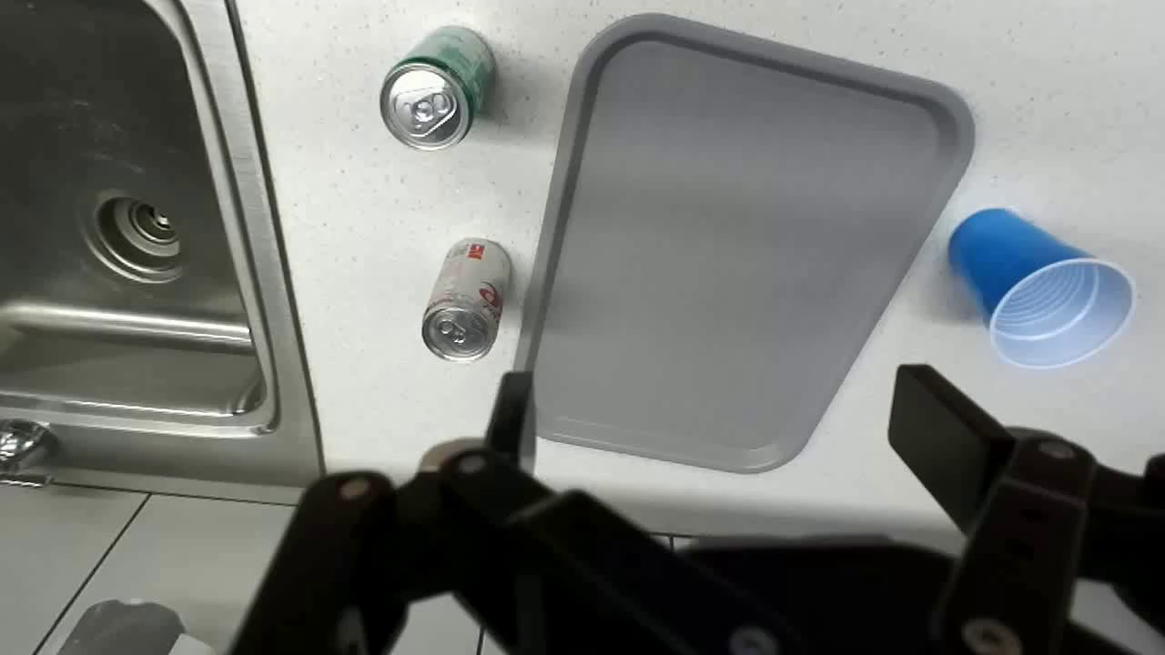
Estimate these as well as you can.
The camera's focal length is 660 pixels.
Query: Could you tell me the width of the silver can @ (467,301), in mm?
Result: Roughly 56 mm.
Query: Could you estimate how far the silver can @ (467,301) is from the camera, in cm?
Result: About 48.8 cm.
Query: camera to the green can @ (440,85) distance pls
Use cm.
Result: The green can @ (440,85) sits about 39.4 cm away.
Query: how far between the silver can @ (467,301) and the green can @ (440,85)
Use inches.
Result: About 6.2 in, straight-line.
